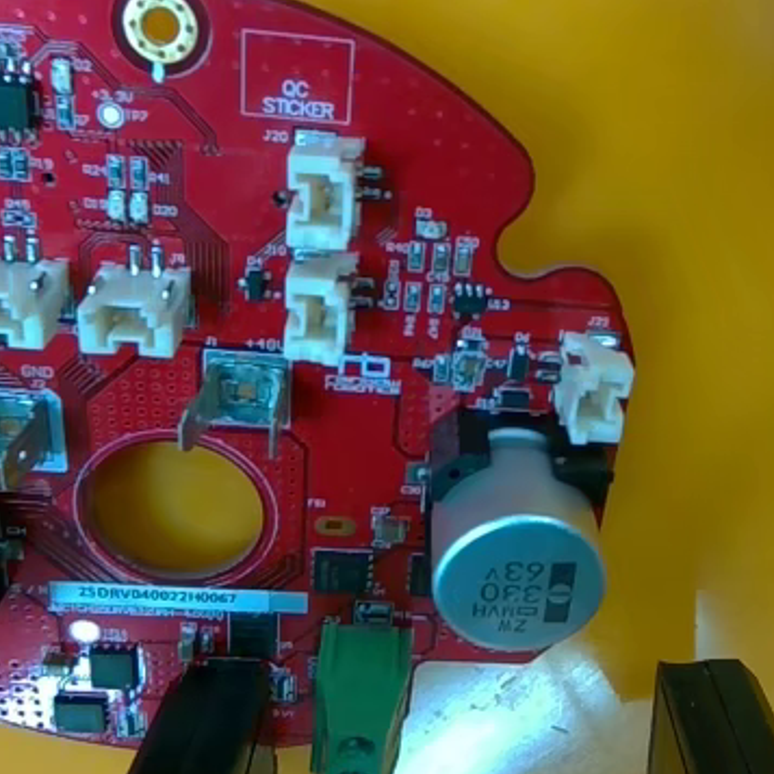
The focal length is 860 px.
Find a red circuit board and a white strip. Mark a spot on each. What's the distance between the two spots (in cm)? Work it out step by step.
Red circuit board: at (254, 332), depth ≈ 8.1 cm
White strip: at (172, 599), depth ≈ 9.4 cm
Gap in the image plane ≈ 3.3 cm
Depth gap = 9.4 − 8.1 = 1.3 cm
Total distance = √(gap in the image plane² + depth gap²) = √(3.3² + 1.3²) = 3.5 cm
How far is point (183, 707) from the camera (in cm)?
9.0
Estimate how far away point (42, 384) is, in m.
0.08
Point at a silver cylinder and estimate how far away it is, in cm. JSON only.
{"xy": [514, 582], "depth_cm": 7.5}
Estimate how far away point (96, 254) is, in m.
0.08
